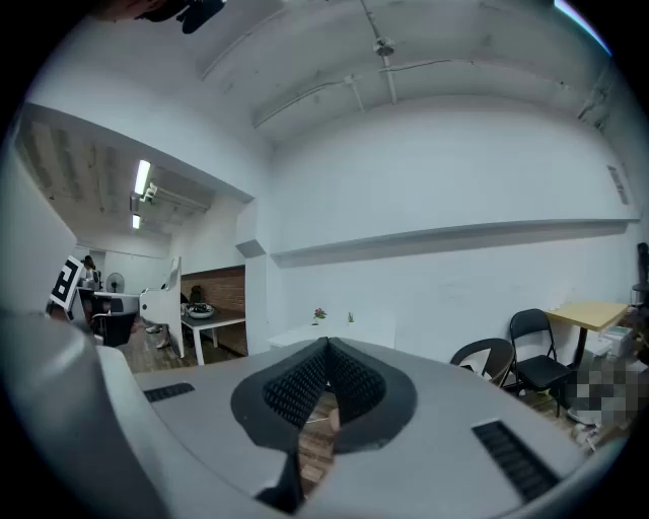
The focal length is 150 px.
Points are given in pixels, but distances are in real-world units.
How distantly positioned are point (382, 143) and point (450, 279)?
4.691ft

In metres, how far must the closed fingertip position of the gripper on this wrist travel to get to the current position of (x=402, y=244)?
1.363

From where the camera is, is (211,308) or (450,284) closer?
(450,284)

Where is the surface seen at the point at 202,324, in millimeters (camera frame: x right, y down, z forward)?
(-1453, 748, 1427)

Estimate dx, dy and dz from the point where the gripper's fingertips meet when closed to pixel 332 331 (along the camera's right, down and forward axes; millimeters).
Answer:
(53, 535, 1094)

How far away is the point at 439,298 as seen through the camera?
3.557 ft

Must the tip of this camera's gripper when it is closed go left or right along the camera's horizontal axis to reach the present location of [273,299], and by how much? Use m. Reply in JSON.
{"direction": "left", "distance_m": 0.613}

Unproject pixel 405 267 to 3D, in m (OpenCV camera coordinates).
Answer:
(0.681, 0.053, 1.244)

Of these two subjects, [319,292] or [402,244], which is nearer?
[402,244]

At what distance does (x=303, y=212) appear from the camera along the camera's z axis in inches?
62.01

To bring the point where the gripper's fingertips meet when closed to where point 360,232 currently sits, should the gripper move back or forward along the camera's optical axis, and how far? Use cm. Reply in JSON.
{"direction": "forward", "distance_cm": 117.1}

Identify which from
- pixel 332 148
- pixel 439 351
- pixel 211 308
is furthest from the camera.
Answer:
pixel 211 308

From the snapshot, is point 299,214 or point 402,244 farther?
point 299,214

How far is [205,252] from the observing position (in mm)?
2730

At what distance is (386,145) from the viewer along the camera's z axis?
1.249 meters

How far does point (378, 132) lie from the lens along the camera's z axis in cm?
129.9

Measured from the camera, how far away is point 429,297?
3.686ft

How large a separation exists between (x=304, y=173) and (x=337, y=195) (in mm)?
571

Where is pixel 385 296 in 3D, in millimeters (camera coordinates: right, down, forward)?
(524, 314, 1287)

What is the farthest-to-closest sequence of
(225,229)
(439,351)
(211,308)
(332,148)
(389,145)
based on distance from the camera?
(225,229) > (211,308) > (332,148) > (389,145) > (439,351)

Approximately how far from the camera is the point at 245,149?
1.562 meters

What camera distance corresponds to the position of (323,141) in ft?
5.231

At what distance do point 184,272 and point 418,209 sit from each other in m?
5.294

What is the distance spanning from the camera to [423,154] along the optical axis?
1.089 m

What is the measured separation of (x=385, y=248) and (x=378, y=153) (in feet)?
3.107

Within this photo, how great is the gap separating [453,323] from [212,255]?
143.61 inches

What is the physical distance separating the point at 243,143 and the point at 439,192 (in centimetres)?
224.7
